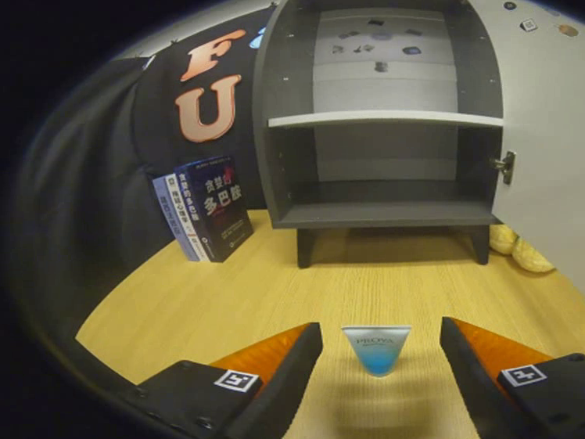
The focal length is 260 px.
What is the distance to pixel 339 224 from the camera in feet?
1.470

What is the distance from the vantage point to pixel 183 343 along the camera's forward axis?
34.6 cm

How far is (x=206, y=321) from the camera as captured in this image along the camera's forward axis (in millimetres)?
394

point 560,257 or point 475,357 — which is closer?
point 475,357

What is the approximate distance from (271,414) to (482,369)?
0.083 meters

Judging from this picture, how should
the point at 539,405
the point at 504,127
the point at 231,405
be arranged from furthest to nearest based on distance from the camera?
the point at 504,127 > the point at 231,405 > the point at 539,405

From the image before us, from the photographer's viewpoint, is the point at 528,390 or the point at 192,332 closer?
the point at 528,390

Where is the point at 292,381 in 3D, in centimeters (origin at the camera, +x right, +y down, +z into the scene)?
(-0.7, 7.8, 9.0)

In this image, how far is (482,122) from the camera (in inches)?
12.32

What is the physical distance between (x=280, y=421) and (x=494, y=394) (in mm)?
79

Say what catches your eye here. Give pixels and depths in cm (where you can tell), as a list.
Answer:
- desk [201, 300]: 45.5 cm
- small blue-and-white tube [376, 349]

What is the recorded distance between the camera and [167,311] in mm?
432

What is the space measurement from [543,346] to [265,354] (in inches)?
14.23

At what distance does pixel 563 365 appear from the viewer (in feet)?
0.113

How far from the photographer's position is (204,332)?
36.6 centimetres

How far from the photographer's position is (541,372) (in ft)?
0.126

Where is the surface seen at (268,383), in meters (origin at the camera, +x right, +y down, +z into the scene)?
(-0.016, 0.071, 0.080)

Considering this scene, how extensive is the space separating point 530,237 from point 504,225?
15.8cm
